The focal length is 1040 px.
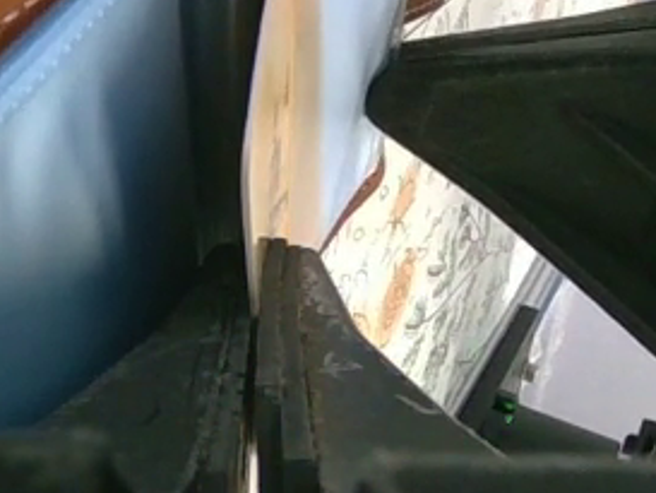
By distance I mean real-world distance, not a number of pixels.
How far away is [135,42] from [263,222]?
0.125 ft

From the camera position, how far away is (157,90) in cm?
11.7

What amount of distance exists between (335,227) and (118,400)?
0.390ft

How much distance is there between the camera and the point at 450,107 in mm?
190

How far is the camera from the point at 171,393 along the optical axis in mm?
89

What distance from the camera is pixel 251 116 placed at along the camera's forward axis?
13.1cm

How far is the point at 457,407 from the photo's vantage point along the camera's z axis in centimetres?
47.5

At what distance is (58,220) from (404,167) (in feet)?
0.561

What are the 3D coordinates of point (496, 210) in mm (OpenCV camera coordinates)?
(32, -7, 199)

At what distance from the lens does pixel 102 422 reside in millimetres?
83

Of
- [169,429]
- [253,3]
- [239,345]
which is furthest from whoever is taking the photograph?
[253,3]

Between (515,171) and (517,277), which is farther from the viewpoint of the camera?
(517,277)

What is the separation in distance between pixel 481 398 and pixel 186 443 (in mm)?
418

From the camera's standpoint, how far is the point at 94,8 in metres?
0.097

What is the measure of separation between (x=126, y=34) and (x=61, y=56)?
0.045 ft

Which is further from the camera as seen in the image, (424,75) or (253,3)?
(424,75)

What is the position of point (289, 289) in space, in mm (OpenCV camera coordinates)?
(-5, 5, 120)

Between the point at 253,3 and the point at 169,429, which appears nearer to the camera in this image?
the point at 169,429

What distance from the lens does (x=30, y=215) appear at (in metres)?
0.095

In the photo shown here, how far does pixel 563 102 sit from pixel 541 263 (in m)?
0.428

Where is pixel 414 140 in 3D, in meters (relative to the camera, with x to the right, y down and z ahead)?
(0.016, -0.020, 0.196)

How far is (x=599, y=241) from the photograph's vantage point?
19.8 centimetres

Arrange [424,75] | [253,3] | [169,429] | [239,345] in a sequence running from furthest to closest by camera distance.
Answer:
[424,75]
[253,3]
[239,345]
[169,429]
